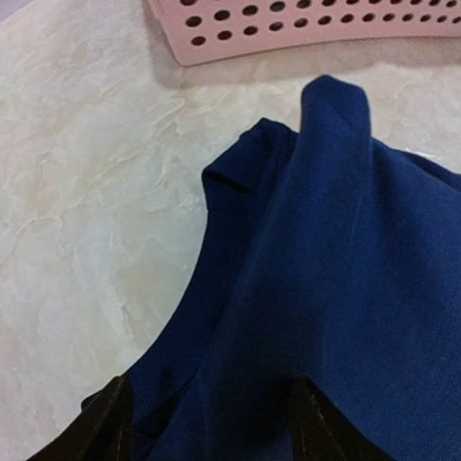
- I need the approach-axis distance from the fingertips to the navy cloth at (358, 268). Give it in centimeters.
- Still 3.3 cm.
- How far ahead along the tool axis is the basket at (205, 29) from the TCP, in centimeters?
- Looks like 11.9 cm.
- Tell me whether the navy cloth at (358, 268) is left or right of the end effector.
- I'm going with right.
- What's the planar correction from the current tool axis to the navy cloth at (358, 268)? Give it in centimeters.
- It's 5.4 cm right and 2.5 cm up in the gripper's frame.
